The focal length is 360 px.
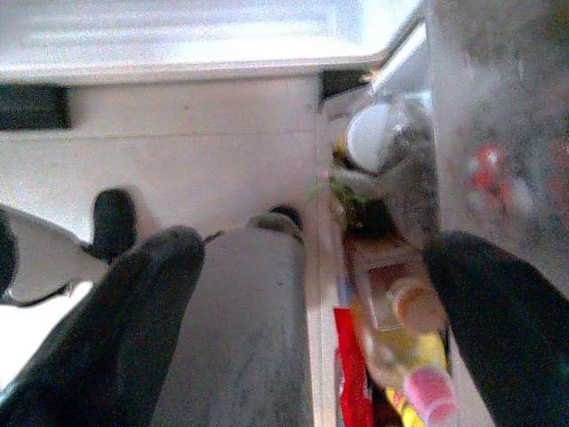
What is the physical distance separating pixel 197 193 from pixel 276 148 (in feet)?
0.504

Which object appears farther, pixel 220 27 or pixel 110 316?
pixel 220 27

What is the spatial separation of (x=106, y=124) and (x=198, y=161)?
0.161 m

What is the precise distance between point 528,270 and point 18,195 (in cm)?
72.5

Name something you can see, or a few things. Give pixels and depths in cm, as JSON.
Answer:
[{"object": "door bin", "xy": [330, 258], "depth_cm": 62.2}]

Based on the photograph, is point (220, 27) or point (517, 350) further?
point (220, 27)

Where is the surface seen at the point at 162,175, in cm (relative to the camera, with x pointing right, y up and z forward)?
(-20.5, 5.8, 60.1)

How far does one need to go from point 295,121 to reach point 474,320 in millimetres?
544

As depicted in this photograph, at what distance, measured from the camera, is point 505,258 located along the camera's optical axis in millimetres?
78

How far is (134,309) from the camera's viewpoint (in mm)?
65

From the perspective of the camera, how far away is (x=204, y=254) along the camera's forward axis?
0.108 meters

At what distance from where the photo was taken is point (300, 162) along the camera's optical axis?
60.4 centimetres

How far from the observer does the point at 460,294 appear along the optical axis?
8.5cm

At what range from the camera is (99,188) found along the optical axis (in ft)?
1.972

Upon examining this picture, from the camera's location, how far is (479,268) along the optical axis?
3.06 inches

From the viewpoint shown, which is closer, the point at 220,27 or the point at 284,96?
the point at 220,27

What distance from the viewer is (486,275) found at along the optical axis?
75 mm

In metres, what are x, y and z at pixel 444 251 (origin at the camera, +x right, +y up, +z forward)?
(0.041, -0.010, 0.091)
